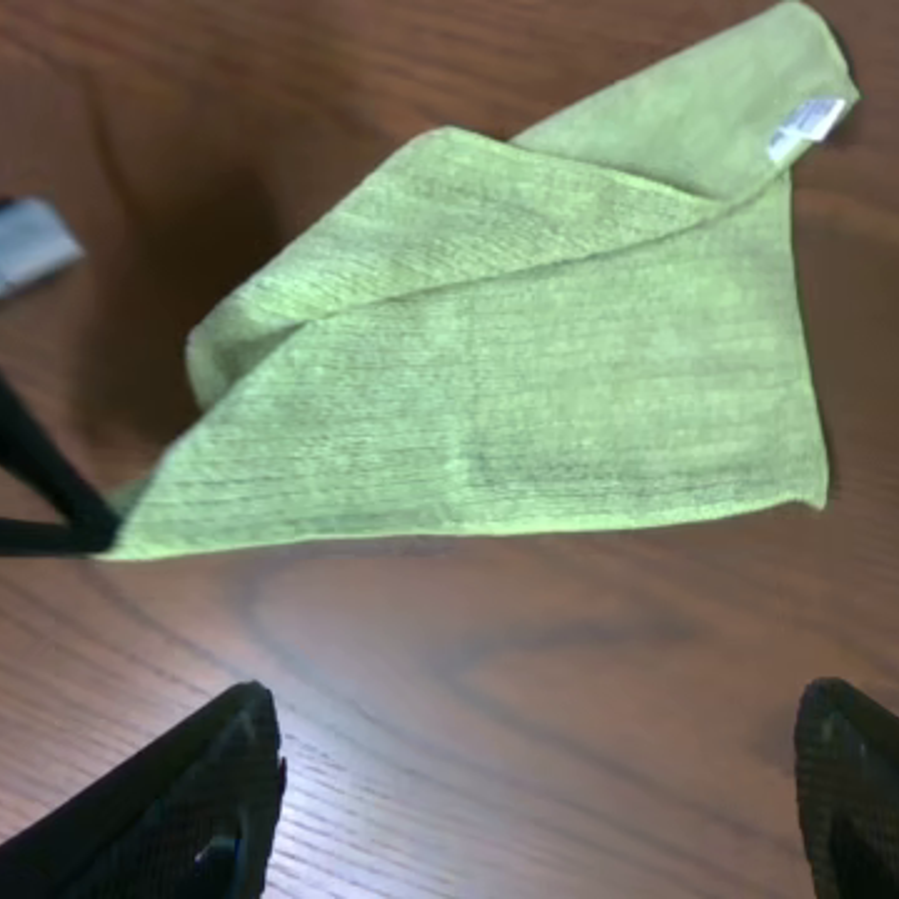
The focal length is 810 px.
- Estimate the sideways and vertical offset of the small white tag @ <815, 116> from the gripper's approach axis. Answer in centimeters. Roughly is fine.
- 12 cm to the right, 6 cm up
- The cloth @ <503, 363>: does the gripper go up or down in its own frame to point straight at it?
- down
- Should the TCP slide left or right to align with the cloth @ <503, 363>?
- left
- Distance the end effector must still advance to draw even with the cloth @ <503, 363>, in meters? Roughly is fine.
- 0.27 m
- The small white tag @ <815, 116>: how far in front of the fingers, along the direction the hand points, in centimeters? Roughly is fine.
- 31 cm
